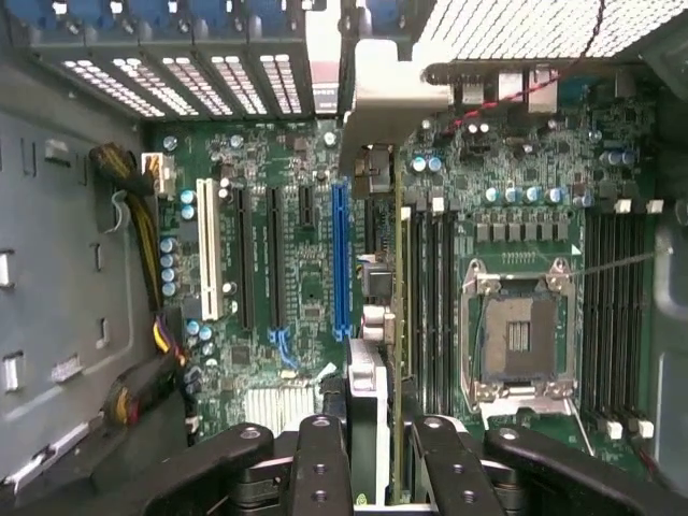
true width of the bare processor socket: 0.077 m.
nearer to lens (the bare processor socket / the perforated slot covers): The perforated slot covers.
